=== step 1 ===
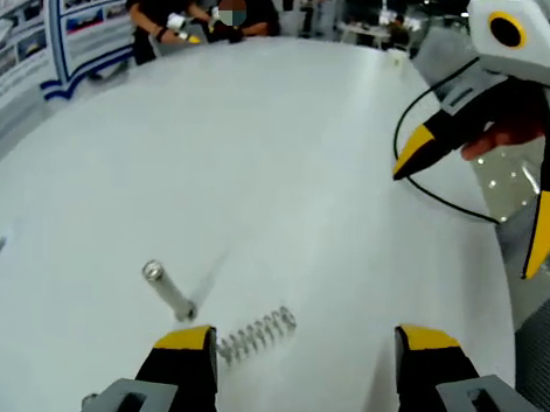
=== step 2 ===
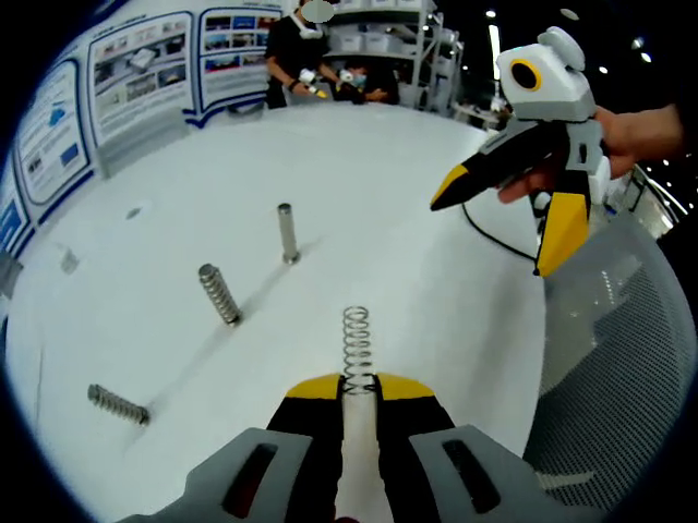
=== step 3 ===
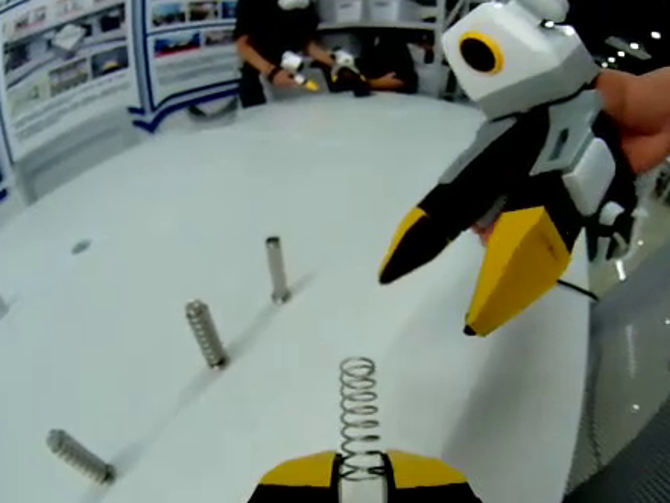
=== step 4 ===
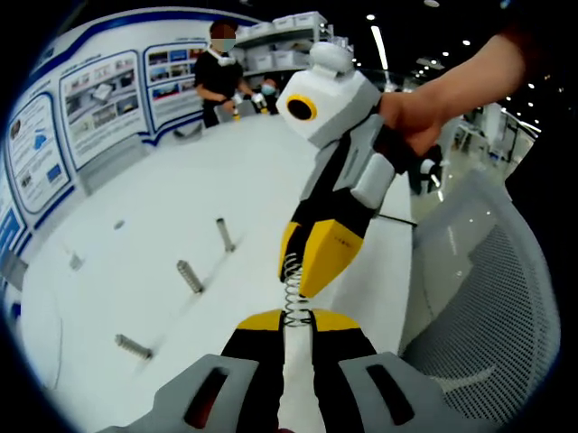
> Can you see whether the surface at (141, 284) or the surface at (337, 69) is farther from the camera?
The surface at (141, 284)
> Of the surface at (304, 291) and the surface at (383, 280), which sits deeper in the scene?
The surface at (383, 280)
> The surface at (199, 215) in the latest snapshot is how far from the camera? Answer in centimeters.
35.1 centimetres
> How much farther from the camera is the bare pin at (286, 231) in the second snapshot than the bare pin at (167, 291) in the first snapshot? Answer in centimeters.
6.5 centimetres
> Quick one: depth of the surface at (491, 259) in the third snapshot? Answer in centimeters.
10.9 centimetres
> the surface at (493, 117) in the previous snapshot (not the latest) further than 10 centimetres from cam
Yep
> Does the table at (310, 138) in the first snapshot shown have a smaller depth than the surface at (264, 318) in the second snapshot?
Nope
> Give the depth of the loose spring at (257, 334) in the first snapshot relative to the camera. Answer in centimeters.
14.2 centimetres
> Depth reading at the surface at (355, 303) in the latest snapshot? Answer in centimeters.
20.6 centimetres
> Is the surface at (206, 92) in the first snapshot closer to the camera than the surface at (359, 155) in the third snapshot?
Yep
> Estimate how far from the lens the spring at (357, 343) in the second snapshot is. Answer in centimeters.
16.2 centimetres
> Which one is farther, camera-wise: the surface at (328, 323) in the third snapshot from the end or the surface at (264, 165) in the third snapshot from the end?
The surface at (264, 165) in the third snapshot from the end
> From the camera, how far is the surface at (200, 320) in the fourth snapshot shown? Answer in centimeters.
19.1 centimetres
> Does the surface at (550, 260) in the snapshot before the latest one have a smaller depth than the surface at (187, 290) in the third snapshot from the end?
Yep
